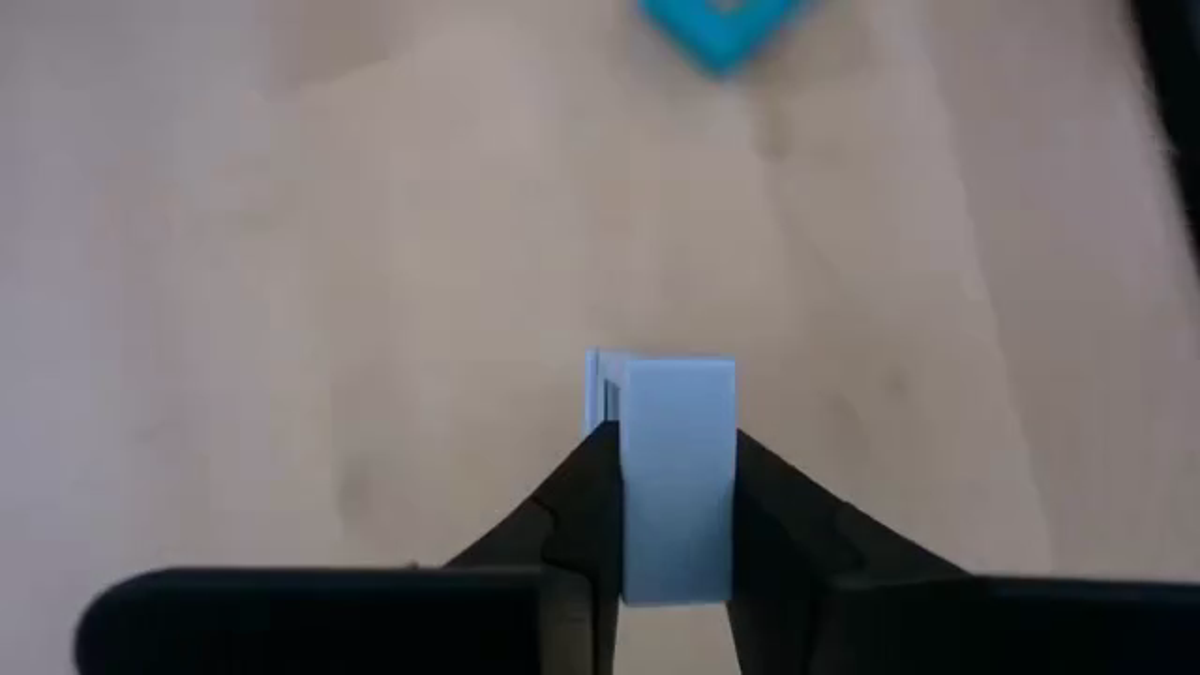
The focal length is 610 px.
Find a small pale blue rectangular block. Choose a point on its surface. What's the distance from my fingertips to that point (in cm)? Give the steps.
Where the fingertips would meet: pixel (661, 450), depth ≈ 11.0 cm
Small pale blue rectangular block: pixel (674, 471), depth ≈ 8.1 cm
Forward = object depth − fingertip depth = 8.1 − 11.0 = -2.9 cm
Right of the fingertips ≈ -0.1 cm
Down from the fingertips ≈ -0.2 cm
Total distance = √(forward² + right² + down²) = √((-2.9)² + (-0.1)² + (-0.2)²) = 2.9 cm
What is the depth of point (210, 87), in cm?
19.2
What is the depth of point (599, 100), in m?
0.173
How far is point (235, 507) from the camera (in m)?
0.187
